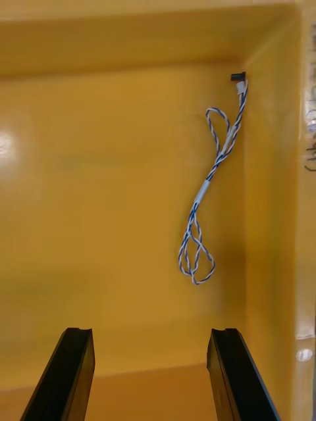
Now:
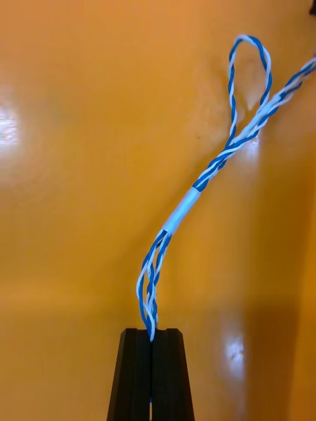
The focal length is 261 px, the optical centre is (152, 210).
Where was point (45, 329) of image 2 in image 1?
[112, 270]
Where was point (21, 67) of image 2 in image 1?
[93, 138]
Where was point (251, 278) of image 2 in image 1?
[217, 234]
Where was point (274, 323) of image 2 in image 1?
[232, 257]
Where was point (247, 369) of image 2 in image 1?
[221, 284]
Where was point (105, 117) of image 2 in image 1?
[136, 158]
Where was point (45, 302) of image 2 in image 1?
[111, 255]
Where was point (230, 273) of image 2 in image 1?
[206, 232]
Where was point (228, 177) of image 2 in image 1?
[200, 183]
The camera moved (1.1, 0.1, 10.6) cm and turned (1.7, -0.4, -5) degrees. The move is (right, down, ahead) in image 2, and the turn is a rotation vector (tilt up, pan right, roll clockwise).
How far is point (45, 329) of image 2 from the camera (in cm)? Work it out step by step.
Same point in image 1: (112, 270)
Lens distortion: small
Without the rotation = (112, 270) rotated by (-1.7, 0.4, 5) degrees = (108, 274)
Shift in x = 108 - 45 = 63 px
Pixels from centre = 108 - 152 = -44 px
Depth = (focal length × move right - pixels from centre × move ahead) / shift = (261 × 1.1 - (-44) × 10.6) / 63 = (287.1 - (-466.4)) / 63 = 753.5 / 63 = 12.0 cm
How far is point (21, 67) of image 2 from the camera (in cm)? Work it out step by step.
Same point in image 1: (93, 138)
Lens distortion: small
Without the rotation = (93, 138) rotated by (-1.7, 0.4, 5) degrees = (101, 142)
Shift in x = 101 - 21 = 80 px
Pixels from centre = 101 - 152 = -51 px
Depth = (focal length × move right - pixels from centre × move ahead) / shift = (261 × 1.1 - (-51) × 10.6) / 80 = (287.1 - (-540.6)) / 80 = 827.7 / 80 = 10.3 cm
